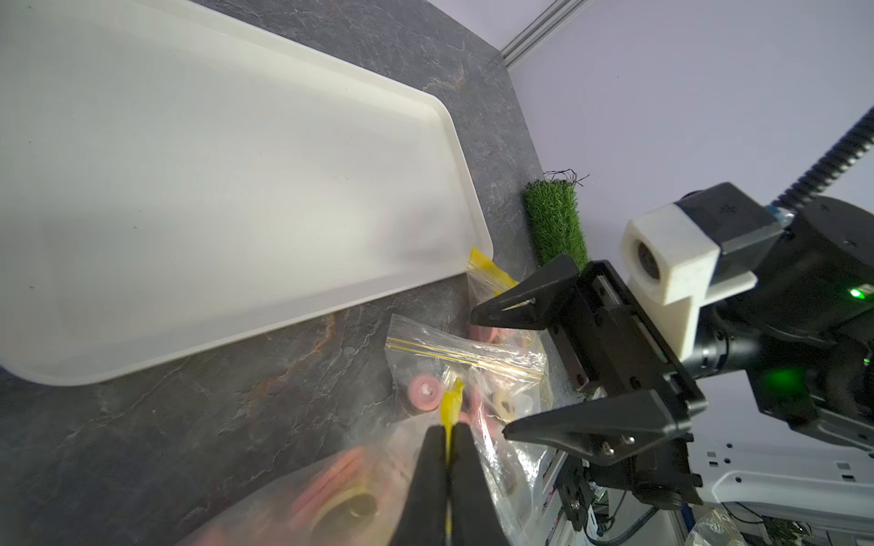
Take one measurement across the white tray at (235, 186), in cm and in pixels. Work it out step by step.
Real size ≈ 23.3 cm
Edge pixels: (246, 24), (246, 336)
Apparent size = 336 - 24 = 312 px
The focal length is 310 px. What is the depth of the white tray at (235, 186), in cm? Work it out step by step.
Depth = focal length · real size / apparent size = 310 · 23.3 / 312 = 23.2 cm
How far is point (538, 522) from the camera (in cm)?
36.6
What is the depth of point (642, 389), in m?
0.151
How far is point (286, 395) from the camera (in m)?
0.214
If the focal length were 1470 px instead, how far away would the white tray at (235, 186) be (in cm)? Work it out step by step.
Depth = focal length · real size / apparent size = 1470 · 23.3 / 312 = 109.8 cm
